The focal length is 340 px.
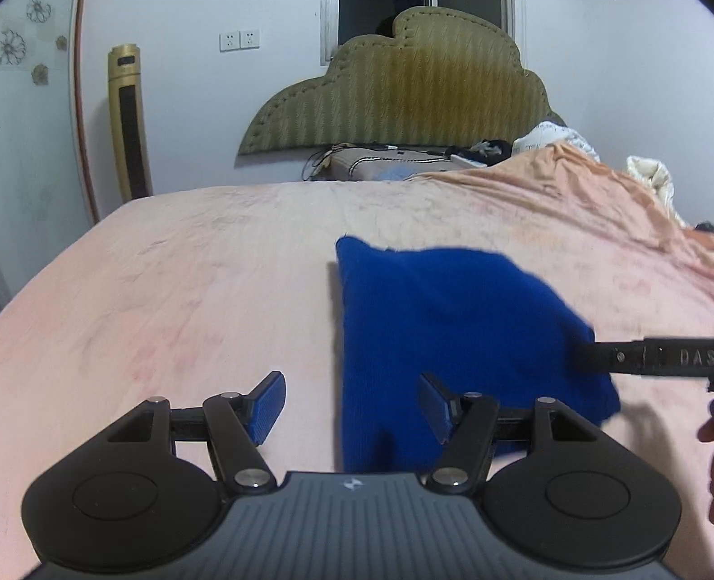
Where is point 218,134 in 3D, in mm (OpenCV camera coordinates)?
(-598, -682, 1273)

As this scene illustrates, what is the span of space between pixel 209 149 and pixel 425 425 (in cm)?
147.7

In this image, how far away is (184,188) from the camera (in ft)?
4.387

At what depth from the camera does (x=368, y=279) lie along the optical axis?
0.292 meters

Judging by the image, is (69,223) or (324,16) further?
(324,16)

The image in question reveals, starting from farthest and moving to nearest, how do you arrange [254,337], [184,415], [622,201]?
[622,201]
[254,337]
[184,415]

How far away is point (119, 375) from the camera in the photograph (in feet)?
0.748

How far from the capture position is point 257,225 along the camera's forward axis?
513 mm

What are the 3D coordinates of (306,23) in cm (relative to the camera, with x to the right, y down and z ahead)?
(-22.2, -119.1, 114.5)

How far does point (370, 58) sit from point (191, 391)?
5.066ft

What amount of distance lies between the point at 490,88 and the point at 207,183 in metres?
1.536

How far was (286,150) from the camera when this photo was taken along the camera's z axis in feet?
4.628

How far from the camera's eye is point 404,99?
1.420 meters

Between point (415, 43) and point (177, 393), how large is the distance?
1.689 m

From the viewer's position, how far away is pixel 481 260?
0.354 m

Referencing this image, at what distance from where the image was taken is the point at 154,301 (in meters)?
0.326

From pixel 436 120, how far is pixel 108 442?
177.5cm

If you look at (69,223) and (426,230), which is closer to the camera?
(426,230)

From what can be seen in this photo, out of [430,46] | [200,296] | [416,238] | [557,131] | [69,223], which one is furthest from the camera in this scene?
[430,46]

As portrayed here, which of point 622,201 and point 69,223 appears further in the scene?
point 69,223

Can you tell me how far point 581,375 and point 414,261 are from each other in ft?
0.678

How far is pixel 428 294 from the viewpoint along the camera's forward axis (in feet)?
0.937

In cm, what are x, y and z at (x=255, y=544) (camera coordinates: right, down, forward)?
(-1.7, 4.2, 4.2)
